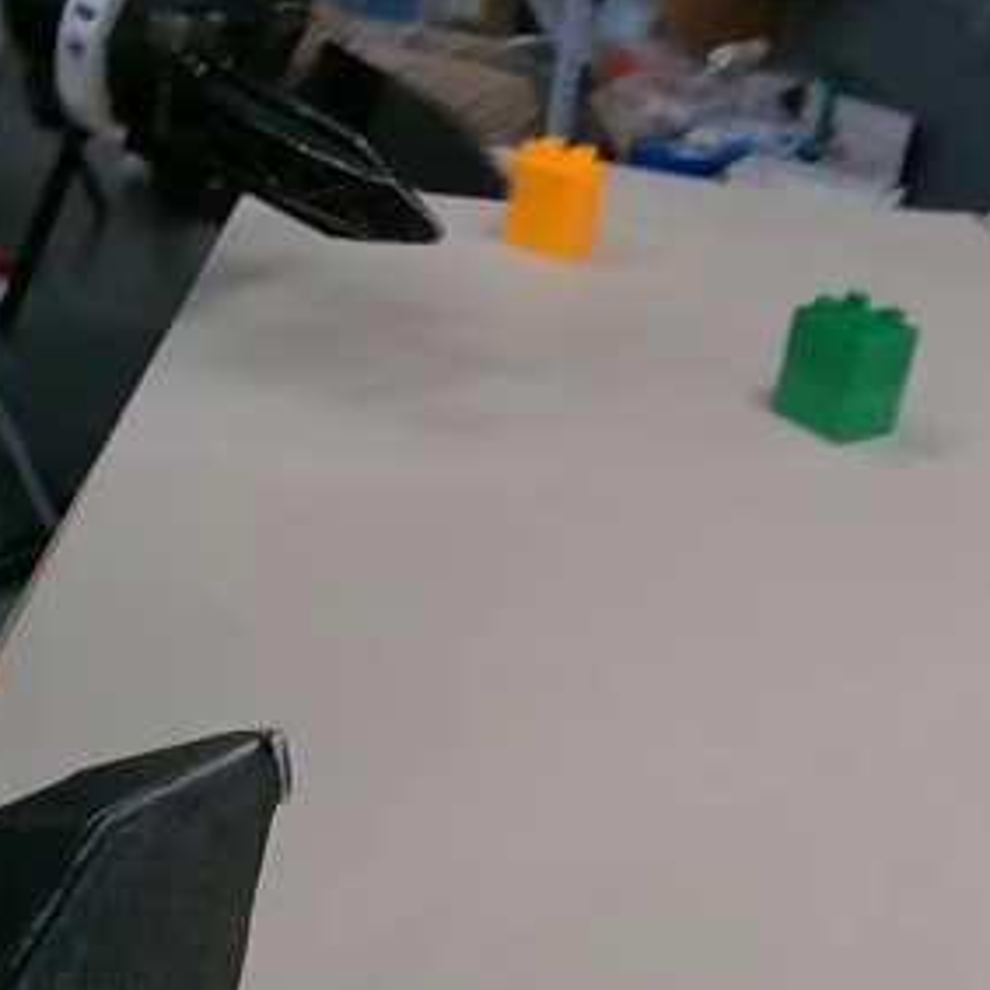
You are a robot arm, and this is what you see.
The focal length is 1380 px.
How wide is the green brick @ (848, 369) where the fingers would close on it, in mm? 40 millimeters, roughly.
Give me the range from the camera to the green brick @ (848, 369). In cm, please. About 44.1 centimeters.
